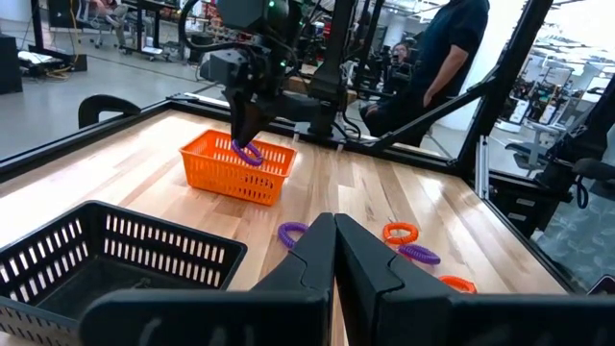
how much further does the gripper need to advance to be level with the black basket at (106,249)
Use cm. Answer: 15 cm
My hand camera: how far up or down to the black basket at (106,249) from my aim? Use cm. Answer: 11 cm down
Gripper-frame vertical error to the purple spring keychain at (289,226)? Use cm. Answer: 14 cm down
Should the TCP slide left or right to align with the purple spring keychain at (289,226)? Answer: left
